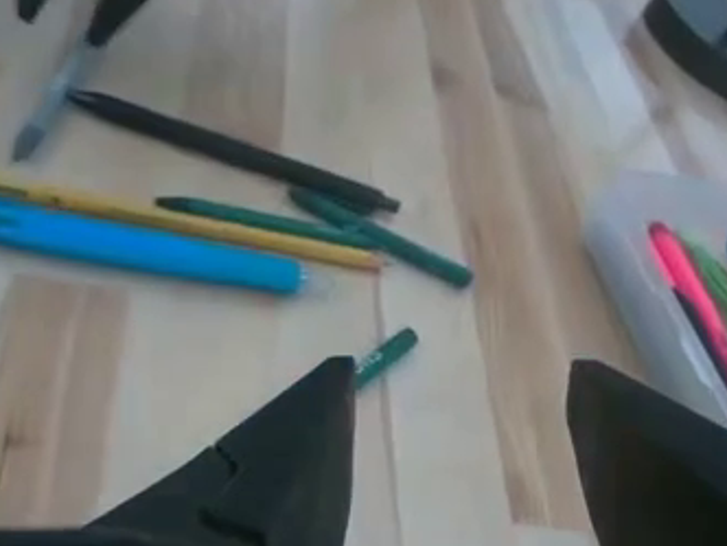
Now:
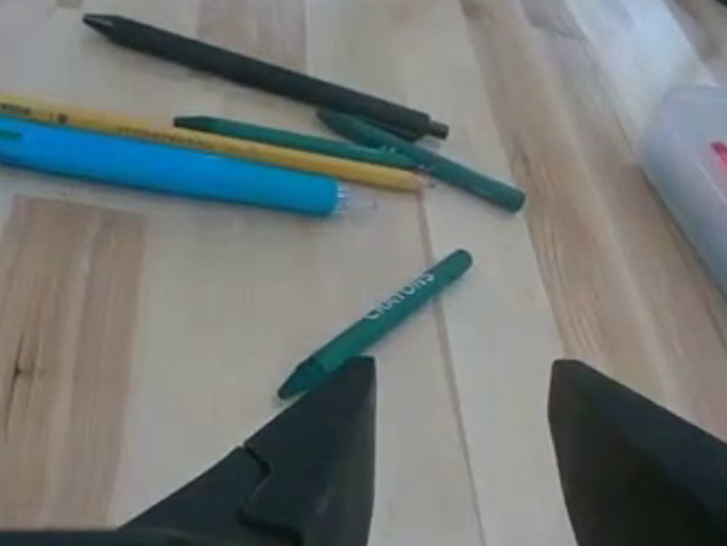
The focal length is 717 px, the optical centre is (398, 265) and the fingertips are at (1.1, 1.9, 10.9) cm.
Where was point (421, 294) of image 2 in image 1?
[369, 372]
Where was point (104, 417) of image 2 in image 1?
[82, 485]
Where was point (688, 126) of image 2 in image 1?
[629, 209]
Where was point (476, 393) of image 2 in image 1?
[412, 468]
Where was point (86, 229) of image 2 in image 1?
[73, 307]
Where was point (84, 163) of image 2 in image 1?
[73, 245]
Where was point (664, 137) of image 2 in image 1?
[607, 219]
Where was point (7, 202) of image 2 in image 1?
[4, 280]
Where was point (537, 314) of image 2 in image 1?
[474, 390]
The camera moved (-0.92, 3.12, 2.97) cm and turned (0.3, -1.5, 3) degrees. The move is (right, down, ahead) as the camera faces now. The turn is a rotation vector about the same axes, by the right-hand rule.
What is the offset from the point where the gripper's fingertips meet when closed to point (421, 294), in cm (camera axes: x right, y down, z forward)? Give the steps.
In image 1: (369, 372)
Lens distortion: small
Without the rotation = (369, 372) rotated by (-0.3, 1.5, -3) degrees = (393, 377)
Disparity in y = 377 − 294 = 83 px
Pixels from centre = 377 − 265 = 112 px
Depth = (focal length × move down − pixels from centre × move ahead) ÷ disparity = (717 × 3.12 − 112 × 2.97) ÷ 83 = (2237.04 − 332.64) ÷ 83 = 1904.4 ÷ 83 = 22.9 cm
Right of the camera = (x − centre x) × depth ÷ focal length = (421 − 398) × 22.9 ÷ 717 = 0.7 cm
Down from the camera = (y − centre y) × depth ÷ focal length = (294 − 265) × 22.9 ÷ 717 = 0.9 cm
Offset = (right, down, depth) − fingertips = (0.7, 0.9, 22.9) − (1.1, 1.9, 10.9) = (-0.4, -1.0, 12.0) cm
Between the fingers? no
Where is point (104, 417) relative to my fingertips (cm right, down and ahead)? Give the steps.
In image 1: (82, 485)
Lens distortion: small
Without the rotation = (82, 485) rotated by (-0.3, 1.5, -3) degrees = (116, 502)
Disparity in y = 502 − 417 = 85 px
Pixels from centre = 502 − 265 = 237 px
Depth = (focal length × move down − pixels from centre × move ahead) ÷ disparity = (717 × 3.12 − 237 × 2.97) ÷ 85 = (2237.04 − 703.89) ÷ 85 = 1533.15 ÷ 85 = 18.0 cm
Right of the camera = (x − centre x) × depth ÷ focal length = (104 − 398) × 18.0 ÷ 717 = -7.4 cm
Down from the camera = (y − centre y) × depth ÷ focal length = (417 − 265) × 18.0 ÷ 717 = 3.8 cm
Offset = (right, down, depth) − fingertips = (-7.4, 3.8, 18.0) − (1.1, 1.9, 10.9) = (-8.5, 1.9, 7.1) cm
Between the fingers? no
